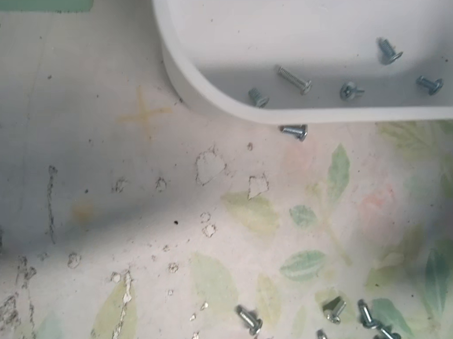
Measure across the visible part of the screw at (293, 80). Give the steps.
Actual span: about 2.6 cm
Edge pixels: (276, 72), (309, 89)
Apparent span = sqrt((309 - 276)^2 + (89 - 72)^2) = 37 px
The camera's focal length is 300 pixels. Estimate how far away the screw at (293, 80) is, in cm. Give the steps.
Depth = focal length * actual span / apparent span = 300 * 2.6 / 37 = 21.1 cm
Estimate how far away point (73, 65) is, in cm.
16.6
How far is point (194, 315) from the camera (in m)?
0.190
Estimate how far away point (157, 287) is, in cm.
18.3
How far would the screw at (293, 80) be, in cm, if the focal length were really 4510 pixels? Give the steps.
Depth = focal length * actual span / apparent span = 4510 * 2.6 / 37 = 316.9 cm
